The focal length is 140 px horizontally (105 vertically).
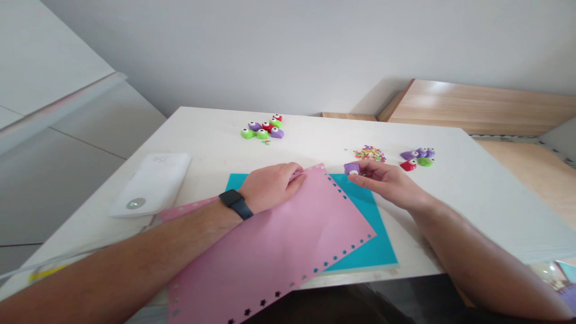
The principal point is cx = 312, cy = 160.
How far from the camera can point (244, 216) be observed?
0.669 feet

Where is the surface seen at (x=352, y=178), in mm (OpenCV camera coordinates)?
(70, 43, 246)

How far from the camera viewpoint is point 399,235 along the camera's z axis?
0.859 feet

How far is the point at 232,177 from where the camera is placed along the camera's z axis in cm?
28.8

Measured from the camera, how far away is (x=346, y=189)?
0.298 m

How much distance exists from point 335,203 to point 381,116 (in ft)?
3.085

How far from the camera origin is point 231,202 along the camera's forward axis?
0.658 ft

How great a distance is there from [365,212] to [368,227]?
3.3 centimetres

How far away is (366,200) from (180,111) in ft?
1.848

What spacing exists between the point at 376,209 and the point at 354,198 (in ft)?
0.170

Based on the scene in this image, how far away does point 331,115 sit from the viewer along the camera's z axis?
3.149 ft

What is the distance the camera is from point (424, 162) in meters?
0.379

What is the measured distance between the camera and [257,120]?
404 mm

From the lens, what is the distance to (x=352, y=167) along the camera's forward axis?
0.256 metres

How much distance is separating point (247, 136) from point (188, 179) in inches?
6.68

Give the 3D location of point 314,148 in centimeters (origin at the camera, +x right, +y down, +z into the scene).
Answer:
(0.5, -3.9, 37.3)

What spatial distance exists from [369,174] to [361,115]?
86.8 centimetres

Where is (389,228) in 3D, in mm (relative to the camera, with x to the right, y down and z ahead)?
(147, 174, 266)
